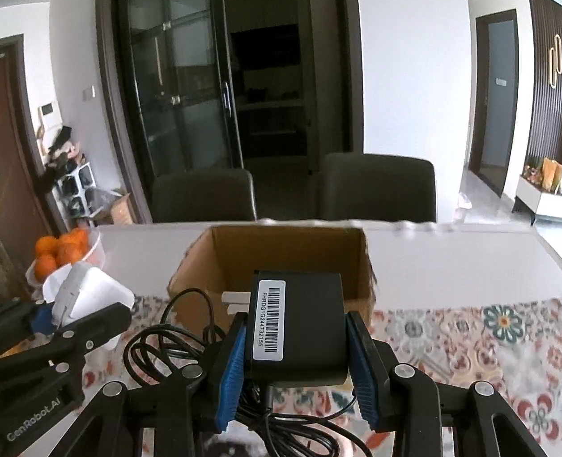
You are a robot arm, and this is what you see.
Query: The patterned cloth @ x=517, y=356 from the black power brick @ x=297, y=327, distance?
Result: 44.2 cm
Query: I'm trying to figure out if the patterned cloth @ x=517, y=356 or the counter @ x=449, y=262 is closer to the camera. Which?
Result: The patterned cloth
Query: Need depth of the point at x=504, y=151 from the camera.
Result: 249.6 cm
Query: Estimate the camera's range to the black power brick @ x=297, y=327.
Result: 10.7 cm
